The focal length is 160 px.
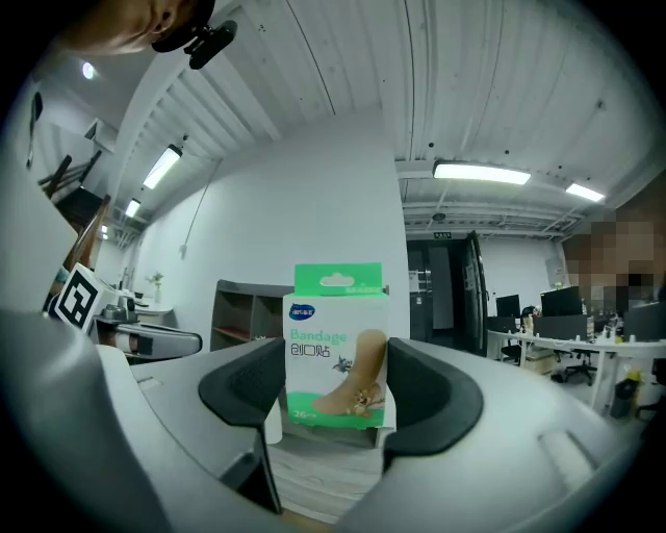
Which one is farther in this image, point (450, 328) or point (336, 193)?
point (450, 328)

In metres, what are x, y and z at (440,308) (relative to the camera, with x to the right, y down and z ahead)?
(2.193, 0.931, 2.833)

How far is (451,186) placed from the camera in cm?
175.4

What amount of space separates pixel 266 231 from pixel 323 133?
0.90 meters

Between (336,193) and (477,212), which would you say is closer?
(336,193)

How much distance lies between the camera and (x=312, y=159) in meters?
0.95

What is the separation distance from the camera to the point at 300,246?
785 mm

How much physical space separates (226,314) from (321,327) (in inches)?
36.83

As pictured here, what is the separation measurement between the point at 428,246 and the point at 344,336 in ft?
12.23

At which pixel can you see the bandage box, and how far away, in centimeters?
(335, 347), 8.7 centimeters

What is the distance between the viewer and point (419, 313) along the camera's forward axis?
2.83 meters

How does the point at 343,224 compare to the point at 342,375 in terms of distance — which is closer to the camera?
the point at 342,375

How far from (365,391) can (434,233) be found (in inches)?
114.64

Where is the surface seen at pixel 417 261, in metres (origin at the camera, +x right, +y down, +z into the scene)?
(1.753, -0.043, 3.095)

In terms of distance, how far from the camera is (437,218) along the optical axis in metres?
1.99

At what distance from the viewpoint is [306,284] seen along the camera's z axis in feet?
0.33

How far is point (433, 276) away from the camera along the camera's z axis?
9.923 ft

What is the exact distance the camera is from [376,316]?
3.48 inches
